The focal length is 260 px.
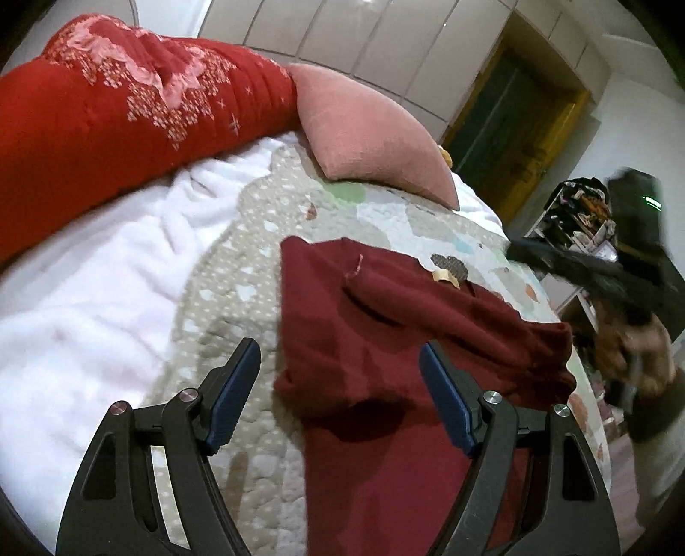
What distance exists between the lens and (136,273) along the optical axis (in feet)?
0.568

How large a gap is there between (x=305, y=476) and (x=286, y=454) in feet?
0.061

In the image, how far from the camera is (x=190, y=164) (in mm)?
298

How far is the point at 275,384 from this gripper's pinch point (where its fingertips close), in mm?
61

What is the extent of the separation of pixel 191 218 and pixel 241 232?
58 millimetres

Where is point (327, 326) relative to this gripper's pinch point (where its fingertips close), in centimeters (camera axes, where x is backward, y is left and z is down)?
(-5.4, 0.8, -0.1)

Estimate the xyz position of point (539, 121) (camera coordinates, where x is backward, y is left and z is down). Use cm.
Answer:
(-182.4, -216.0, -170.8)

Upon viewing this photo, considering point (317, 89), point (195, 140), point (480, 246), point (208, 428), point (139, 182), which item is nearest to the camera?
point (208, 428)

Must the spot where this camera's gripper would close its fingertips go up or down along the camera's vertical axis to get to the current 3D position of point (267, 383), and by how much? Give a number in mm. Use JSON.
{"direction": "down", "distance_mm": 36}

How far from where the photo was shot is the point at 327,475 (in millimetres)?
126

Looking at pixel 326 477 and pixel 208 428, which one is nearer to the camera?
pixel 208 428

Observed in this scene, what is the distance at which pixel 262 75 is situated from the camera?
0.375m

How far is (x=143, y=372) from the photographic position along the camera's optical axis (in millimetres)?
126

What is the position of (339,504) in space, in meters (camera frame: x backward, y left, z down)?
(-0.114, 0.000, 0.134)

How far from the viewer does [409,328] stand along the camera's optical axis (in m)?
0.223

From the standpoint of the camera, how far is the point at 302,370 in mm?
155

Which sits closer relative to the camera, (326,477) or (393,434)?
(326,477)

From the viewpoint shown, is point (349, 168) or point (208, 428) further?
point (349, 168)

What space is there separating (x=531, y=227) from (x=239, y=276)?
261.7 centimetres

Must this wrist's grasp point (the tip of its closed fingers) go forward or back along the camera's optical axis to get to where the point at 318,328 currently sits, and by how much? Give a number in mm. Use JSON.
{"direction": "forward", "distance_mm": 50}

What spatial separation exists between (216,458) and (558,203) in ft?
8.505

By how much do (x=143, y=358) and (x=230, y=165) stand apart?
0.298 metres

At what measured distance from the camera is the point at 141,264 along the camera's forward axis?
181mm

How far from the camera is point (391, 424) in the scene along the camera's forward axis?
16.4 centimetres

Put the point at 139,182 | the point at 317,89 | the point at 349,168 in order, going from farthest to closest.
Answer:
the point at 317,89, the point at 349,168, the point at 139,182

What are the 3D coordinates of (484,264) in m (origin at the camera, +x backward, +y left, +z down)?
(-0.451, -0.278, -0.029)

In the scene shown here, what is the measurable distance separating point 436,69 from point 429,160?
168.7 cm
